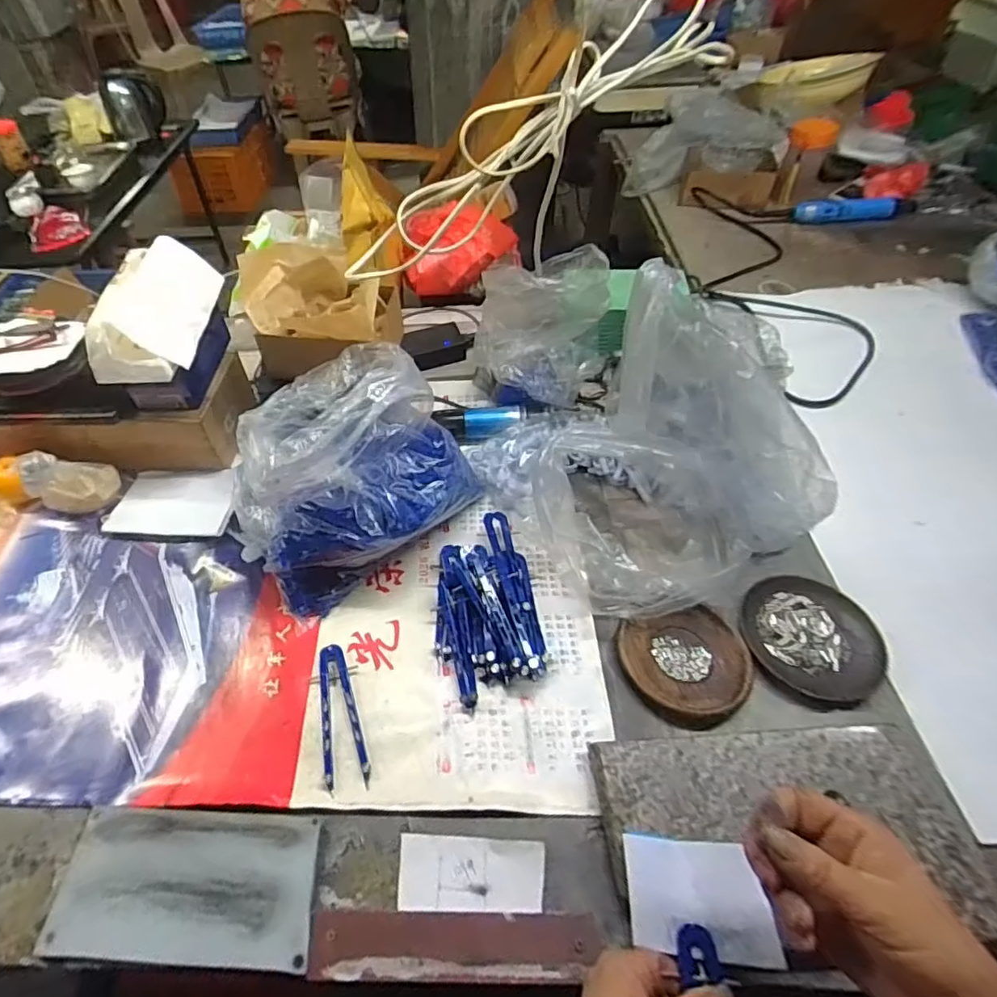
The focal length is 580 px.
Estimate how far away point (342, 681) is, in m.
0.52
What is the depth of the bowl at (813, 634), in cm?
52.1
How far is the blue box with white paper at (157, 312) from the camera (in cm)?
67.7
